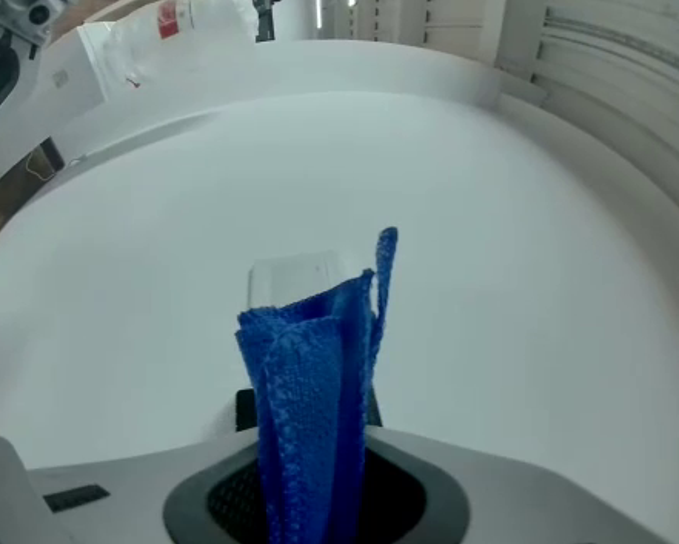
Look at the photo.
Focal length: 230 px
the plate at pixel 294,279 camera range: 193 mm
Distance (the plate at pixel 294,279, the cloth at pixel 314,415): 142 mm
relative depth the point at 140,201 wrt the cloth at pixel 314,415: 268 mm
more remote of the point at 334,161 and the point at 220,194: the point at 334,161
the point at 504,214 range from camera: 302 mm
